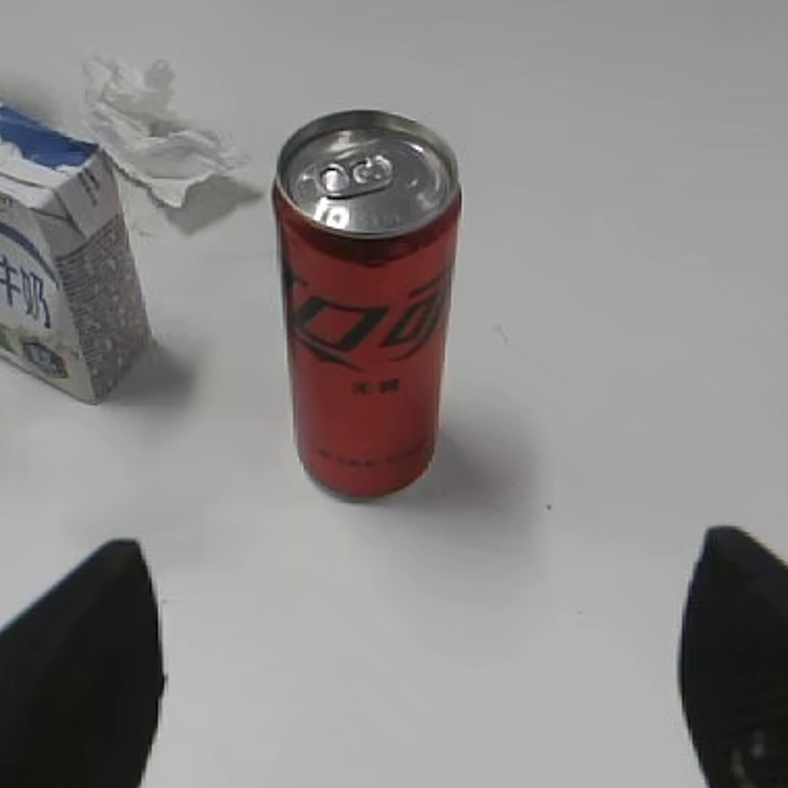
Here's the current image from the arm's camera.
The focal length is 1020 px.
Question: aim check on the can located at (366, 194), tolerance 3.9 cm
Answer: Yes

Question: Along the approach direction, how far is the can located at (366, 194) past the fingertips? Roughly is fine.
Answer: 19 cm

